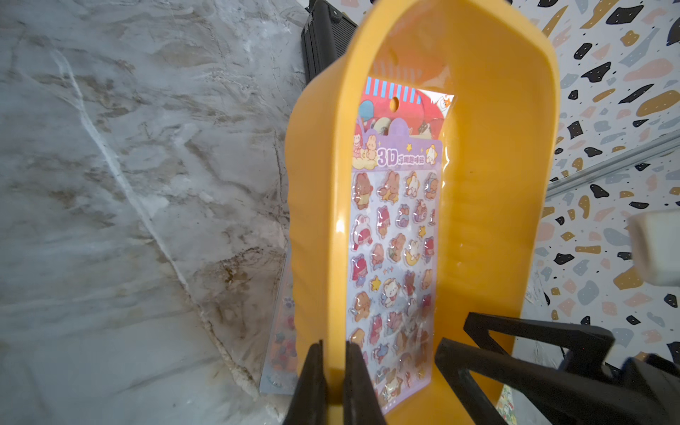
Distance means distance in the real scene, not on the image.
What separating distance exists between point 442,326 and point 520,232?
85 mm

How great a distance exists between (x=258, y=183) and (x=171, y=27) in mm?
178

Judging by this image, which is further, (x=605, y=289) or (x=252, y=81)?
(x=605, y=289)

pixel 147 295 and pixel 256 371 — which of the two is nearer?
pixel 147 295

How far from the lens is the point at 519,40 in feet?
0.369

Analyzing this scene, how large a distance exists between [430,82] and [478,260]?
0.120 m

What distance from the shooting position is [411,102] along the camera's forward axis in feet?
0.462

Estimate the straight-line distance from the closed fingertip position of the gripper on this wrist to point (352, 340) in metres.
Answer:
0.041

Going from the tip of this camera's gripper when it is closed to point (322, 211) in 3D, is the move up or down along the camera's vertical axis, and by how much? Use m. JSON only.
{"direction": "up", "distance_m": 0.053}

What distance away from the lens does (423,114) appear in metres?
0.148

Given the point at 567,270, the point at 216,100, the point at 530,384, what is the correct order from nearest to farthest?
the point at 530,384, the point at 216,100, the point at 567,270

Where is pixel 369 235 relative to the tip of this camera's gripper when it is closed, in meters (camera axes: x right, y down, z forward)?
(0.019, -0.043, 0.042)

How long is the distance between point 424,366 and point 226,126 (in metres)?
0.271

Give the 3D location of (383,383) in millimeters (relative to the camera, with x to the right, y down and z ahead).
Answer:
(31, 97, 153)

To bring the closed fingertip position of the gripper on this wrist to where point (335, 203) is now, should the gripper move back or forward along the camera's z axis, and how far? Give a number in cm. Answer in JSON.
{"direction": "back", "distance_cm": 2.8}

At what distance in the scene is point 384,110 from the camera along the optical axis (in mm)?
131

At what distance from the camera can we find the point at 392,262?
0.150m

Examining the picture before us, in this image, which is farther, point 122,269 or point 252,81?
point 252,81

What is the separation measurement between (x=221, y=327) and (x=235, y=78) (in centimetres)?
24.9

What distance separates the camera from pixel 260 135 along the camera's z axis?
0.266 metres

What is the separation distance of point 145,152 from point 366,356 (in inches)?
8.67

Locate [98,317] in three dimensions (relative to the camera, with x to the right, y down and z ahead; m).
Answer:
(-0.146, 0.055, 0.147)

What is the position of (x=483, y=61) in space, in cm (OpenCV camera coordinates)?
(7.9, -8.0, 12.8)

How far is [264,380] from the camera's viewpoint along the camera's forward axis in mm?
186

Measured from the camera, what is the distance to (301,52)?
36.7 cm

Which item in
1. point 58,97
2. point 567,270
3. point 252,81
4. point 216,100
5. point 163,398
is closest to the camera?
point 163,398

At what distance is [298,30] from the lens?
1.249 feet
